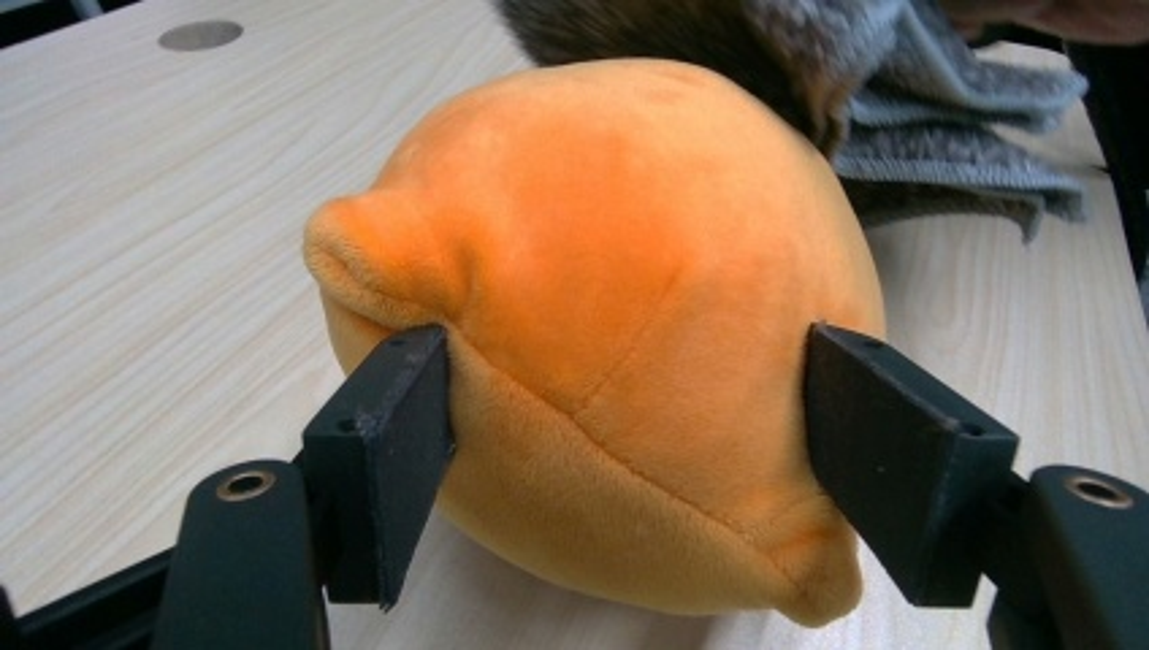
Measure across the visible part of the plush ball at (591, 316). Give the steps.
Physical span ≈ 8.9 cm
Edge pixels: (566, 587), (615, 61)
Apparent span = sqrt((615 - 566)^2 + (587 - 61)^2) = 528 px
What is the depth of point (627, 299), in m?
0.08
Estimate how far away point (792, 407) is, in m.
0.09
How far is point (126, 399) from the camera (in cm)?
18.8
